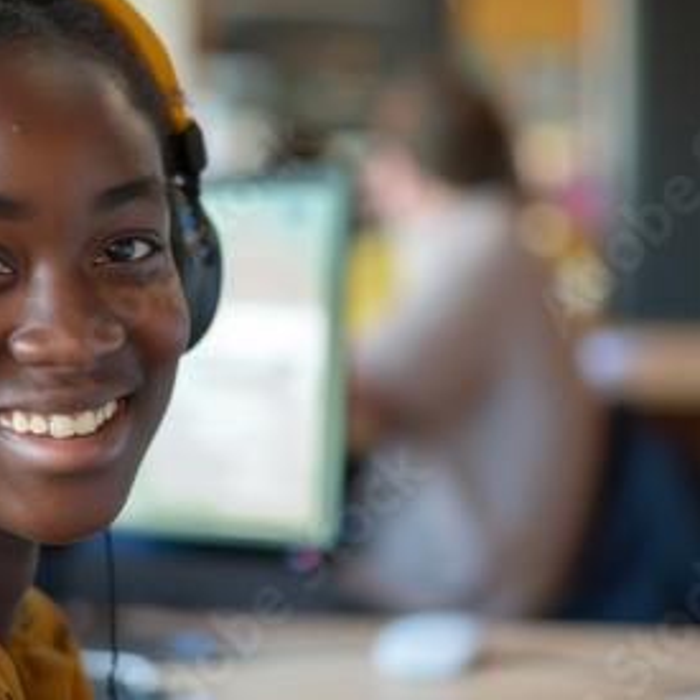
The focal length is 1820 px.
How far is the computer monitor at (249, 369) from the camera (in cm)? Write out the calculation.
Edge pixels: (244, 179), (228, 544)
True size ≈ 37.3 cm
Size in the image = √((244 − 228)² + (544 − 179)²) = 365 px
Depth = focal length × true size / size in the image = 1820 × 37.3 / 365 = 186.0 cm
